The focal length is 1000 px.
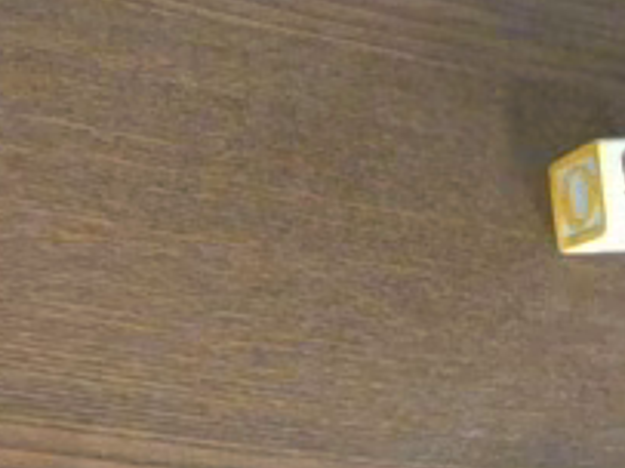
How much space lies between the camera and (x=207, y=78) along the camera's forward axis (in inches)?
13.15

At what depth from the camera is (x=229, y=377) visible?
0.32m

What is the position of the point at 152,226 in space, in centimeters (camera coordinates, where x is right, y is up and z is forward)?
(-5.2, 0.2, 31.8)

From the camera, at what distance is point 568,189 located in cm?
34.7

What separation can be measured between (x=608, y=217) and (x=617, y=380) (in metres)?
0.06

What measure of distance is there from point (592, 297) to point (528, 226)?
3.1 centimetres

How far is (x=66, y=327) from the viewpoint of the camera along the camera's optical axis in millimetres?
304

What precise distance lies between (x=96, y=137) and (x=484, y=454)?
160mm

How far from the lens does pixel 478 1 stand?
366 mm

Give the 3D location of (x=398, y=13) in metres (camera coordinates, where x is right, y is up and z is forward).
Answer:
(0.027, 0.074, 0.357)

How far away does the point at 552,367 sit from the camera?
0.34m

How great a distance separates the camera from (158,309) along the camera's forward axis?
31.3cm

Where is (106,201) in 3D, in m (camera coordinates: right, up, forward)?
(-0.066, 0.010, 0.316)

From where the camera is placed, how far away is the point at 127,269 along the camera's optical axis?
0.31 metres

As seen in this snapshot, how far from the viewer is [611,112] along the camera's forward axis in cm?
37.0
